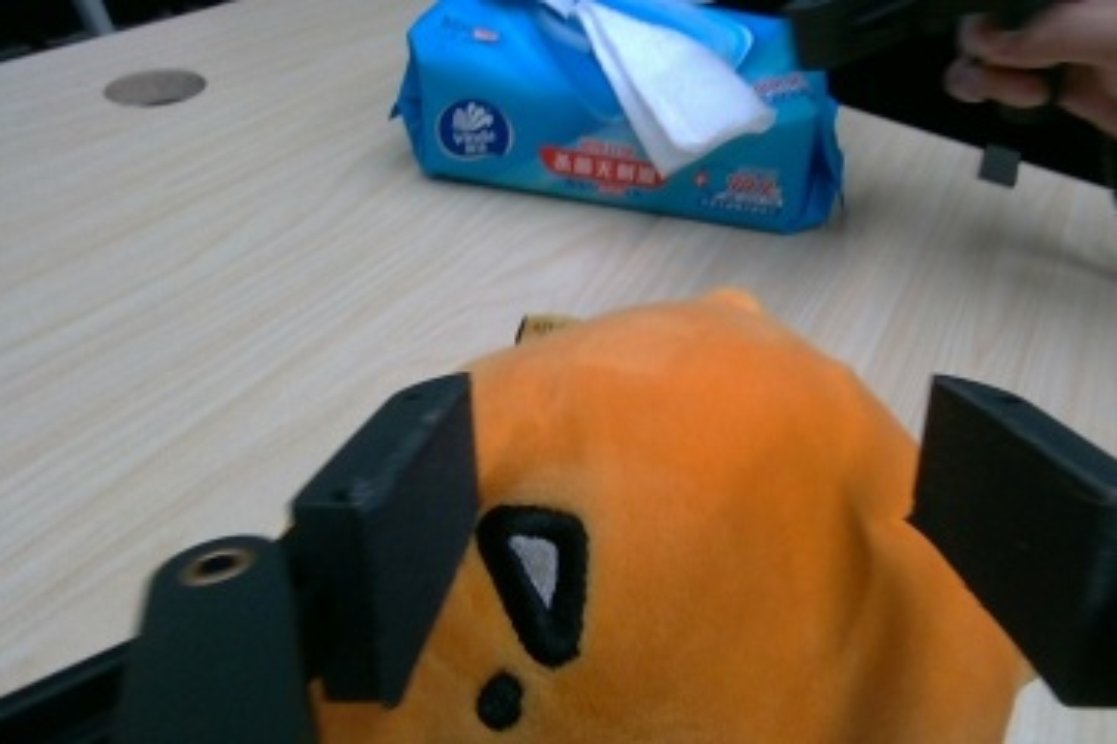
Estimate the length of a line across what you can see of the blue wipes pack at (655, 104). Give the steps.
True size ≈ 18.8 cm
Edge pixels: (411, 65), (834, 134)
Size in pixels = √((834 - 411)² + (134 - 65)²) = 429 px
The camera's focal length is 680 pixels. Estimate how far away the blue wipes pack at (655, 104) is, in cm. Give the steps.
Distance from the camera = focal length · true size / size in pixels = 680 · 18.8 / 429 = 29.8 cm
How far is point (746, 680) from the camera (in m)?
0.124
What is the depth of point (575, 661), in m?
0.111
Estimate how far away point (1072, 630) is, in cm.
7.2
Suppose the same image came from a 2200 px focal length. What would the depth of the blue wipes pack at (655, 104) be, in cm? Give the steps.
Distance from the camera = focal length · true size / size in pixels = 2200 · 18.8 / 429 = 96.4 cm
